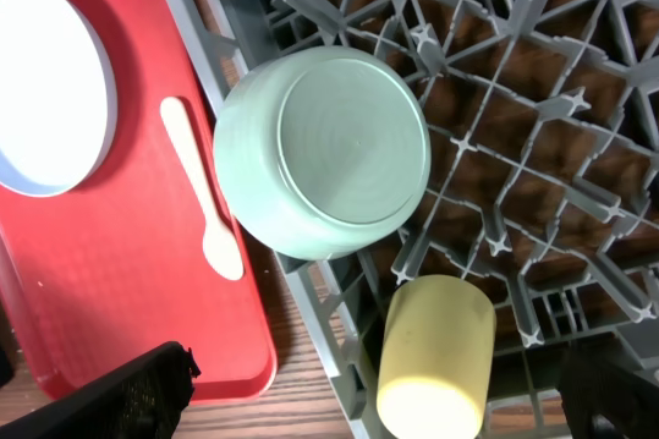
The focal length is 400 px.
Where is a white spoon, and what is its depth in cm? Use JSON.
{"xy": [220, 245], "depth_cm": 33.0}
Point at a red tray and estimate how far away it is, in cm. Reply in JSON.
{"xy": [111, 286], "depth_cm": 38.3}
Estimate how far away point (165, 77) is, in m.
0.318
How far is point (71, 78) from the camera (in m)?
0.338
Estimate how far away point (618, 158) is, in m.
0.252
